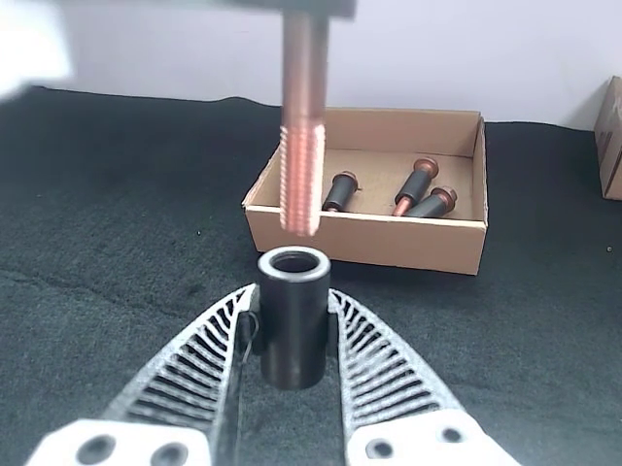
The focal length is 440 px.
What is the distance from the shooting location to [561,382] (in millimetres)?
224

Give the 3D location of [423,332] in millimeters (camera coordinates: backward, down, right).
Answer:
(-256, 62, 67)

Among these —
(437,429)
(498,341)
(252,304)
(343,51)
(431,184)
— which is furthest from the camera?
(343,51)

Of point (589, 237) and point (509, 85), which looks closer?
point (589, 237)

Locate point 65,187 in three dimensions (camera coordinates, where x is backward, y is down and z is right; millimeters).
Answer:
(-429, -37, -234)

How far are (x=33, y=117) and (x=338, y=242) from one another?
1.619 feet

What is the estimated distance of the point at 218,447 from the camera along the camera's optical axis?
8.2 centimetres

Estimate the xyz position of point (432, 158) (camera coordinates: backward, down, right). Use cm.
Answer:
(-38.9, -6.0, 11.0)

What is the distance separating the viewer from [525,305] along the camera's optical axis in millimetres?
263

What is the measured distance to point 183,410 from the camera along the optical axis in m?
0.088

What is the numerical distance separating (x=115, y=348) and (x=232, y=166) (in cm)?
20.2

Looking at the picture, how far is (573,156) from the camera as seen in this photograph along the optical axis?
37.4cm

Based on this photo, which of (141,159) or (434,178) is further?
(141,159)

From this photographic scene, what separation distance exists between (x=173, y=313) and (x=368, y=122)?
232 mm

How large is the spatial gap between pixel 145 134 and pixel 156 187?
0.120m

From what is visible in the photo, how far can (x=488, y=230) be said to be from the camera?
1.037 feet

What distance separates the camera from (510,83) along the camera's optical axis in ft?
1.343

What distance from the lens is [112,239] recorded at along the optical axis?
358 millimetres

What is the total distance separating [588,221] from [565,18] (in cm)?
17.7

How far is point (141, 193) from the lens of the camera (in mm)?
403

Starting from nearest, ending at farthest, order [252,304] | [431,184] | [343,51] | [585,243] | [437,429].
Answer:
1. [437,429]
2. [252,304]
3. [585,243]
4. [431,184]
5. [343,51]

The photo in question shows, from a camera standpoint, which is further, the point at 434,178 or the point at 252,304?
the point at 434,178

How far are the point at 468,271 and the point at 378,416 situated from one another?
8.41 inches
